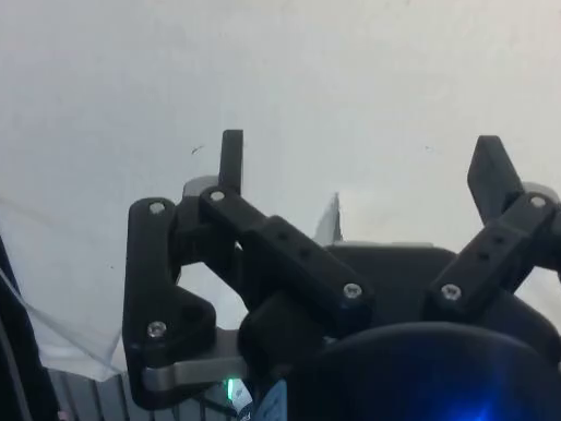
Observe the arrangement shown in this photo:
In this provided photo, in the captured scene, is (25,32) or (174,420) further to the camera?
(174,420)

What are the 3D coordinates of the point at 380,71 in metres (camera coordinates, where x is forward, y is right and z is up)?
(0.601, 0.089, 0.124)

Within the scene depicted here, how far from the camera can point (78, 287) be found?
83.3 cm

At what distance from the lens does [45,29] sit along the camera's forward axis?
1.916 feet

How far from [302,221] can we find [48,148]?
277mm

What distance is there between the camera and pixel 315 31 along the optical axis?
0.576 meters

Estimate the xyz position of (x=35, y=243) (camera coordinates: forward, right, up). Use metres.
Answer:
(0.777, -0.287, -0.039)

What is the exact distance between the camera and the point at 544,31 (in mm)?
570

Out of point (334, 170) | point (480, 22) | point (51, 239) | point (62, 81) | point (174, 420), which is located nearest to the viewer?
point (480, 22)

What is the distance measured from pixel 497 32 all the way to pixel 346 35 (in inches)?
4.96

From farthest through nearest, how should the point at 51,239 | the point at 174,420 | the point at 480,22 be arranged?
the point at 174,420
the point at 51,239
the point at 480,22

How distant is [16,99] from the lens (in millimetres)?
635

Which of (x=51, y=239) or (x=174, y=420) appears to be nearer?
(x=51, y=239)

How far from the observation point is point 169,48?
23.30 inches

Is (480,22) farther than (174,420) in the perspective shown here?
No

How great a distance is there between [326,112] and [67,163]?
274mm

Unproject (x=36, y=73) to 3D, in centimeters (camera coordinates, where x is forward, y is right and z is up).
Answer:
(61.4, -22.3, 12.5)

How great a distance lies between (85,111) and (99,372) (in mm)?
469

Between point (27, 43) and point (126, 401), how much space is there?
2.047ft

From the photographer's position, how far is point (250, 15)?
0.567 m

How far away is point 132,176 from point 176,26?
18.3 cm

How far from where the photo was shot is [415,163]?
2.206 ft

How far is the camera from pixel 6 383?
1.124 m
